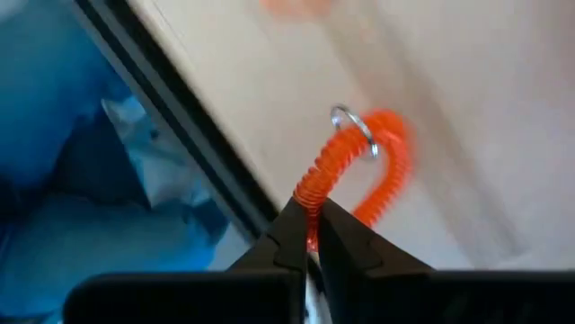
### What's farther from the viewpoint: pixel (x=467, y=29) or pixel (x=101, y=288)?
pixel (x=467, y=29)

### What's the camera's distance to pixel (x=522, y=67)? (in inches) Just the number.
4.7

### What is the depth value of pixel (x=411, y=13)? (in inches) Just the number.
4.8

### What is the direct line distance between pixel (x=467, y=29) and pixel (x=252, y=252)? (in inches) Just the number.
4.9

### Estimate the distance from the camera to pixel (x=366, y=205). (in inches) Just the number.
5.8

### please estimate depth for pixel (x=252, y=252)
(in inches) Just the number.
2.6

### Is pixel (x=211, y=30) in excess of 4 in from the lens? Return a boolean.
True

